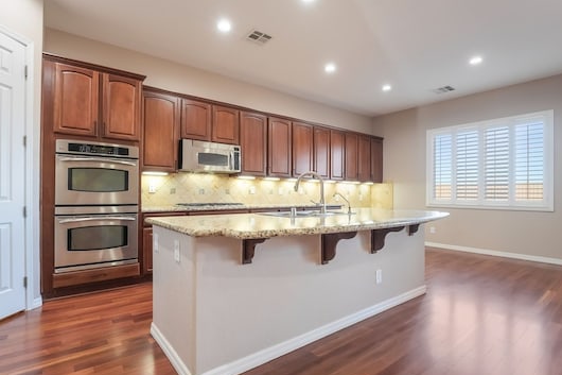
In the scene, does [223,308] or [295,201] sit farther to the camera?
[295,201]

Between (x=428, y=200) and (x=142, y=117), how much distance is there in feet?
18.3

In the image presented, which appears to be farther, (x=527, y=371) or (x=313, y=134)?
(x=313, y=134)

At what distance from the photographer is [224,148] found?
4348 millimetres

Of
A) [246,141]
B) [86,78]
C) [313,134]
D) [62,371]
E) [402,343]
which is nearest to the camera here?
[62,371]

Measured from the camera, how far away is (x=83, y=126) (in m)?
3.04

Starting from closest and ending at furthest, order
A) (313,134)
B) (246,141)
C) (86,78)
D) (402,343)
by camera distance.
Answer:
(402,343)
(86,78)
(246,141)
(313,134)

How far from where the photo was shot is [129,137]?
335 centimetres

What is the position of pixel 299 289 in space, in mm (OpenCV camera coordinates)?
(127, 724, 2081)

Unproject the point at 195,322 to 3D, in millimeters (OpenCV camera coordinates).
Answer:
(-479, 751, 1611)

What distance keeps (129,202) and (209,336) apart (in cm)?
223

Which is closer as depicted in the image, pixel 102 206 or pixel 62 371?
pixel 62 371

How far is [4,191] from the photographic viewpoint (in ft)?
7.88

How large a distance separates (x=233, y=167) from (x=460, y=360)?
3440 mm

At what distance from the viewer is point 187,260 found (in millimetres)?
1680

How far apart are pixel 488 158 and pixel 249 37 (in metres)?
4.72

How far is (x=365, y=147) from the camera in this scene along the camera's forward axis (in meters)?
6.73

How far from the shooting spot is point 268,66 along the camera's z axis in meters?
4.39

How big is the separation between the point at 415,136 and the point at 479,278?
3.51 metres

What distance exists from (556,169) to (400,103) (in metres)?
2.79

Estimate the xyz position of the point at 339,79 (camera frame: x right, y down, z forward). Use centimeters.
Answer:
(96, -179, 492)

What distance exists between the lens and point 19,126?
253cm

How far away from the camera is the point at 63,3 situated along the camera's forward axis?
2.89 metres
